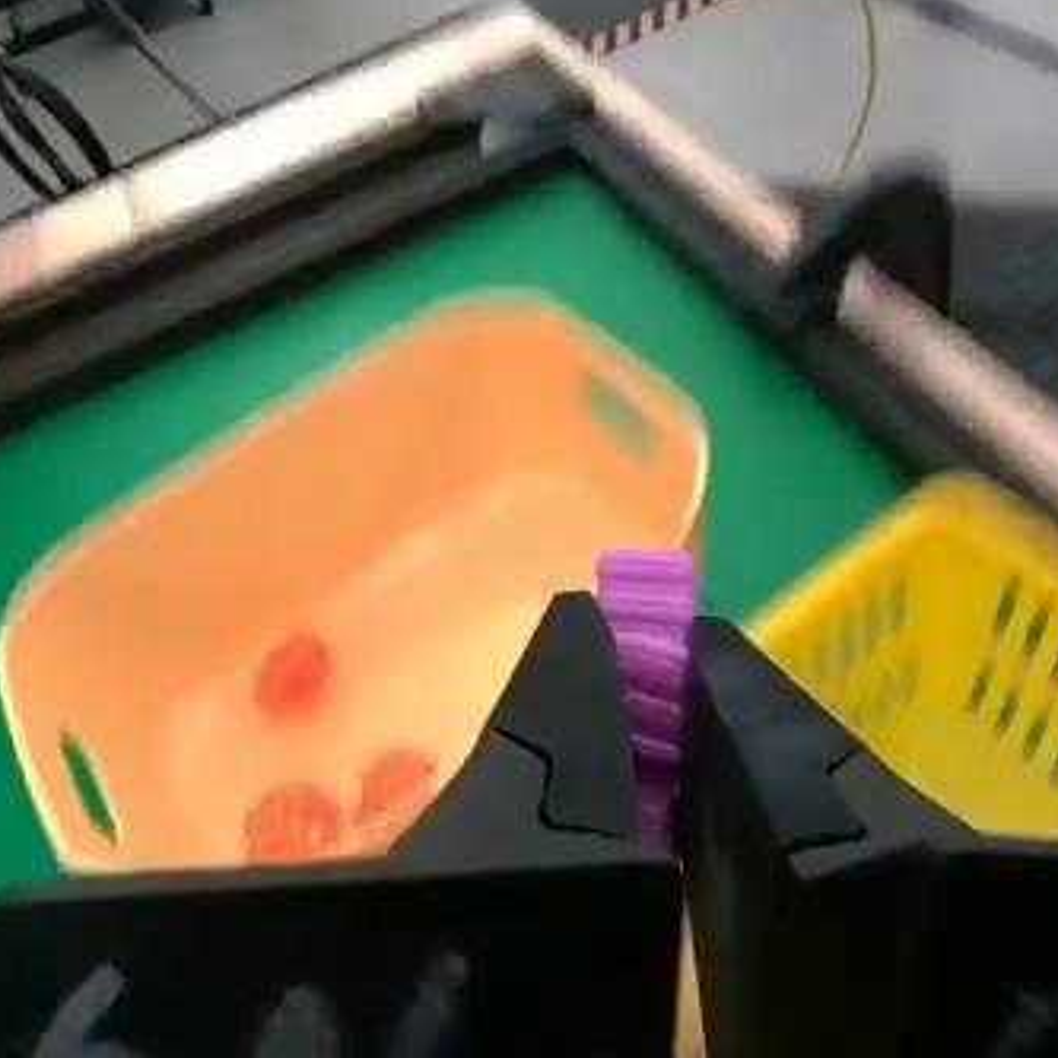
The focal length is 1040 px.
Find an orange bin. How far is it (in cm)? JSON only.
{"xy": [347, 665], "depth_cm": 28.2}
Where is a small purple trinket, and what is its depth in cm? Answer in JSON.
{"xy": [643, 592], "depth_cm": 10.6}
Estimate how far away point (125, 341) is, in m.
0.399
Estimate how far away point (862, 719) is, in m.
0.222
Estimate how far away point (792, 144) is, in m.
1.887
